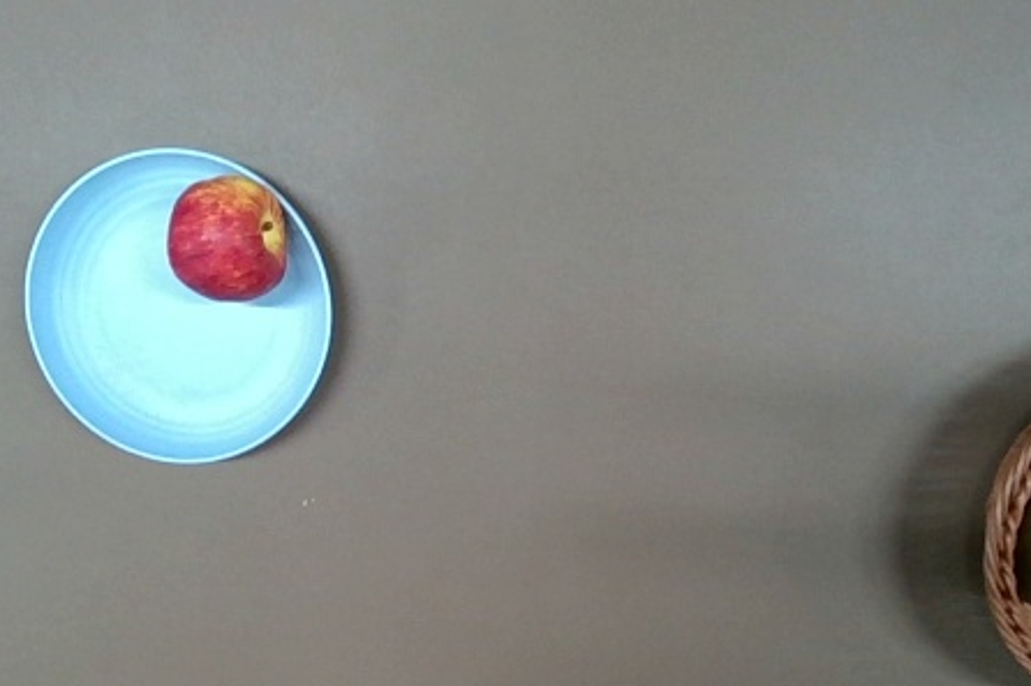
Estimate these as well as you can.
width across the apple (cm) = 6.5
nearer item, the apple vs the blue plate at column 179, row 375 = apple
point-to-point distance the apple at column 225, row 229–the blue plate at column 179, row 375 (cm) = 12.9
